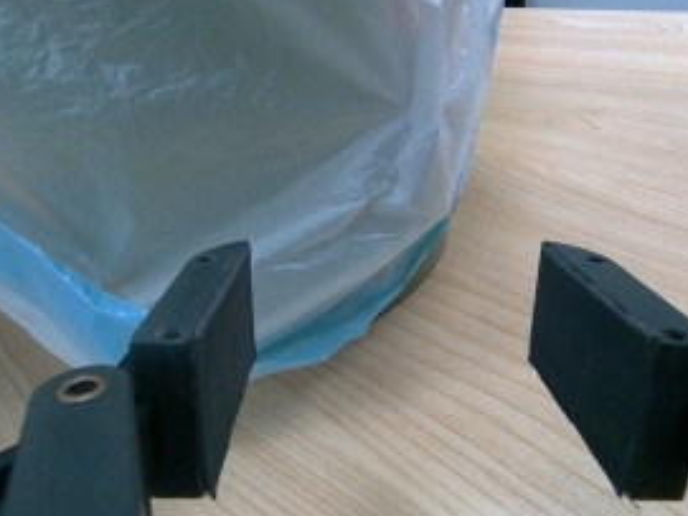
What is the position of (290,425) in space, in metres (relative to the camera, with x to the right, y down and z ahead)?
(-0.017, 0.055, 0.183)

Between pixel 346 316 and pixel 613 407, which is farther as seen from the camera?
pixel 346 316

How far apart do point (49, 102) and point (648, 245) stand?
21.4 centimetres

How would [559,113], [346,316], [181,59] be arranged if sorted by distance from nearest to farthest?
[181,59] → [346,316] → [559,113]

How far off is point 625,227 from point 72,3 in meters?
0.214

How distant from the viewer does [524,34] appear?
1.506 ft

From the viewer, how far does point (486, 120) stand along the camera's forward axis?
34.0 cm

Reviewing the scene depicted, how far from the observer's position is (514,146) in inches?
12.08

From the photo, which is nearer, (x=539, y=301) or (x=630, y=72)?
(x=539, y=301)

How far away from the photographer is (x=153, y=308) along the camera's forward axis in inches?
3.14

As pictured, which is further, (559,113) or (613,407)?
(559,113)

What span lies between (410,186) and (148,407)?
0.353 ft

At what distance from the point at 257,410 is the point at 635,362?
0.142 metres

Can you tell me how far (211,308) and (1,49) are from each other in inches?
3.77

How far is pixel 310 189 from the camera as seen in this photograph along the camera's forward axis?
16.0 cm

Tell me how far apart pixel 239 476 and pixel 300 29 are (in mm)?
130

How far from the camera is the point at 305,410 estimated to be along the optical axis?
18.7 centimetres

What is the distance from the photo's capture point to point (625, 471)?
0.075 meters

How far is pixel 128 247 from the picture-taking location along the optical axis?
6.29 inches

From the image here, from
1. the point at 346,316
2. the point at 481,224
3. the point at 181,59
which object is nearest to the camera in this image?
the point at 181,59

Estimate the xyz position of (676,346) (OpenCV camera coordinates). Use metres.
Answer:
(0.041, 0.011, 0.068)

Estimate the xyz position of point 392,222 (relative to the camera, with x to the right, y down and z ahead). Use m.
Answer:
(0.014, -0.011, 0.164)

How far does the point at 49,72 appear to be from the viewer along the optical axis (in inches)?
5.20
